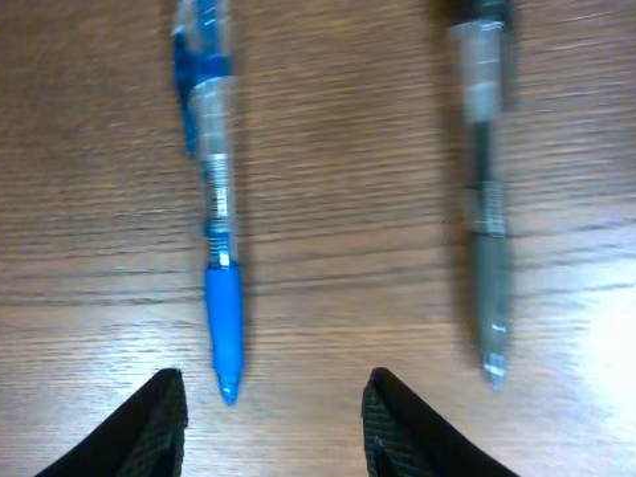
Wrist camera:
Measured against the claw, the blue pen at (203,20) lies left.
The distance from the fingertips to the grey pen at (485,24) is 10 cm.
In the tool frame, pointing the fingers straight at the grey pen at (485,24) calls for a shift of 5 cm to the right and 7 cm up.
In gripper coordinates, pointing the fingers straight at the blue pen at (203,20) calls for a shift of 2 cm to the left and 7 cm up.
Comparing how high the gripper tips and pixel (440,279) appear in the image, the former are lower.
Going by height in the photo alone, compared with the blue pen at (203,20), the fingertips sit lower.
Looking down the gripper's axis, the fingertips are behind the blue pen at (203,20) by 6 cm.
